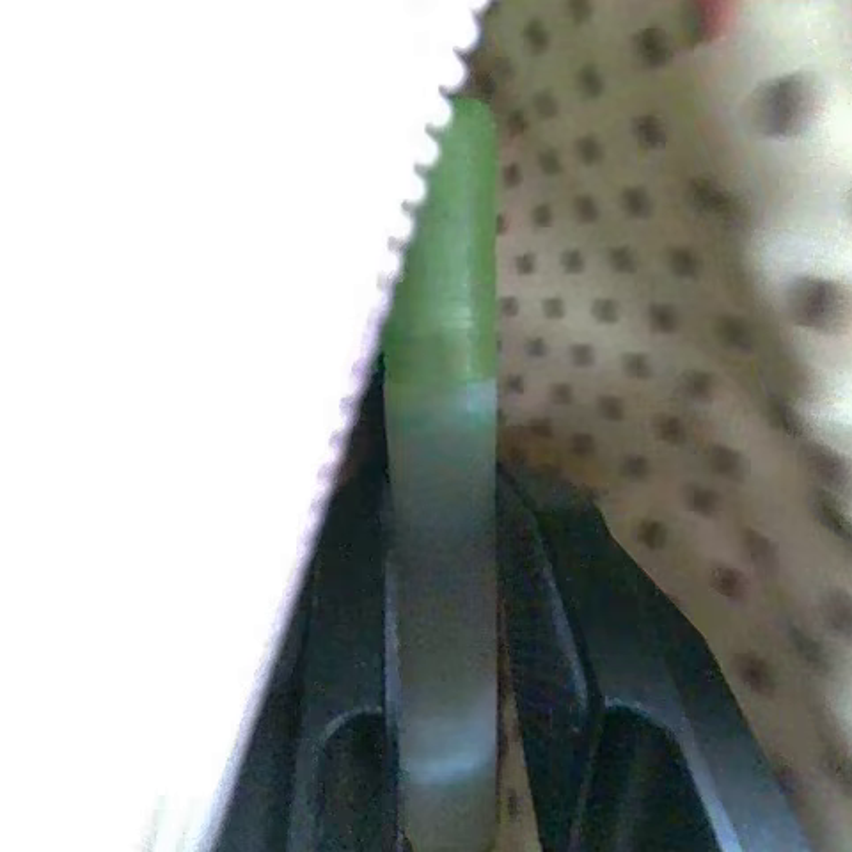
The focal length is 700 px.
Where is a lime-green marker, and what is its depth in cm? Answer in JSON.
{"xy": [439, 345], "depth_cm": 8.3}
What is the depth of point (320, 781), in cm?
5.6
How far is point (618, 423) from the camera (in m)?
0.090
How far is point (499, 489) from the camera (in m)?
0.086
